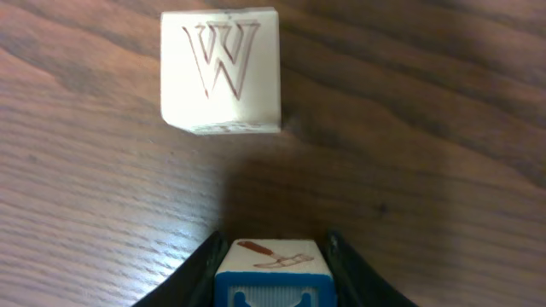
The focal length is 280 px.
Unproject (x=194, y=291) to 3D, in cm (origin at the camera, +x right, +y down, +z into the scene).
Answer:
(-1.6, 3.0, 5.9)

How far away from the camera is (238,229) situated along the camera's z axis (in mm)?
100

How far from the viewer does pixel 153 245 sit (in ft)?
0.33

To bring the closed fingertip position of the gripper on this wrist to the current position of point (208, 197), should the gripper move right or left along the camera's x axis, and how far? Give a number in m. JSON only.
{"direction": "left", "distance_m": 0.022}

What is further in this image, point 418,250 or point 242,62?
point 418,250

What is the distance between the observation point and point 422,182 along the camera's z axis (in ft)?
0.33

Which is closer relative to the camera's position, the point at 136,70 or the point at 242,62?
the point at 242,62

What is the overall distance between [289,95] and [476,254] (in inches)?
3.46

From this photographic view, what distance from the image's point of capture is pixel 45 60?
0.346 ft

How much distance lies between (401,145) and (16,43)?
0.15m

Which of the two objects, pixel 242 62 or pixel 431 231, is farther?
pixel 431 231

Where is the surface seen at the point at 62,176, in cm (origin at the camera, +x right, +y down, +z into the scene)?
(-7.8, 0.9, 10.3)

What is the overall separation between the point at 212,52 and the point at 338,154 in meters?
0.06

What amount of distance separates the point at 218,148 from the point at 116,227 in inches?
1.88

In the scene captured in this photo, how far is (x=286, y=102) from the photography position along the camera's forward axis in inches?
4.02

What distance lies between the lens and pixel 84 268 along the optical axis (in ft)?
0.33

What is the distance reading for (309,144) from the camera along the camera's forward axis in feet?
0.33

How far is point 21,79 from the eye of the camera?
0.345 feet

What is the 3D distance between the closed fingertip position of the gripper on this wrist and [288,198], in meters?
0.02

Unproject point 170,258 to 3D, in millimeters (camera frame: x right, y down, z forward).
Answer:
(-37, 39, 100)

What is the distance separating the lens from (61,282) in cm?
10.1

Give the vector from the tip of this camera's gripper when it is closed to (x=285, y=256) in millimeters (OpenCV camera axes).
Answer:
(5, -5, -15)

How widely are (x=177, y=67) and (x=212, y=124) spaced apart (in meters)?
0.02

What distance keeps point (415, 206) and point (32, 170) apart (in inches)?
5.61
